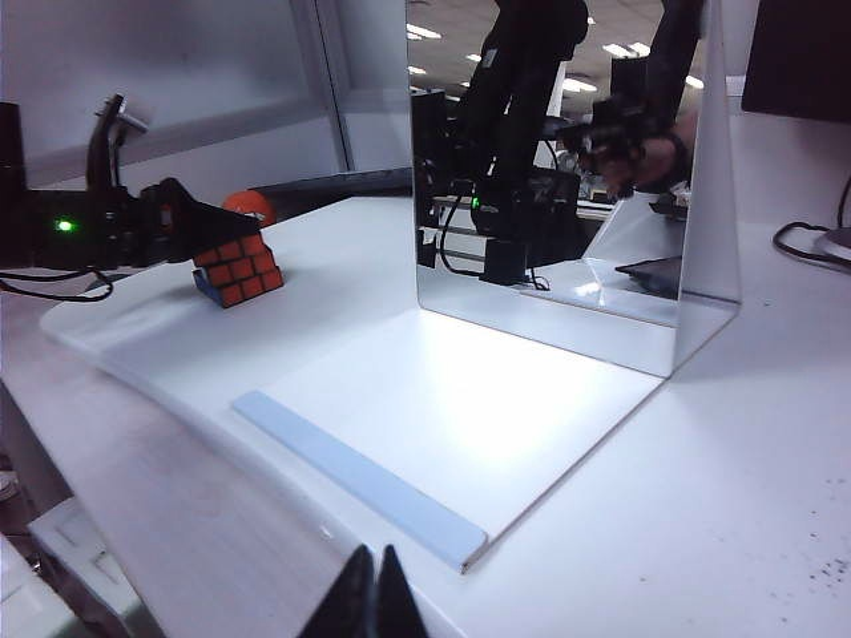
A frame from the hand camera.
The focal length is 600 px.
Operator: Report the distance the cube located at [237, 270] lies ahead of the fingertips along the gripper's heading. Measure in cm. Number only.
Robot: 38.4
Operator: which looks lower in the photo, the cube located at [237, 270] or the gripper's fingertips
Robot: the gripper's fingertips
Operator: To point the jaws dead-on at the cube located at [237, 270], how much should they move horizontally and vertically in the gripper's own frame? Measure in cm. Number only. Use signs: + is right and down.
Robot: -16.2, 14.9
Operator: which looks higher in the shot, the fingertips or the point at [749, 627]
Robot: the fingertips
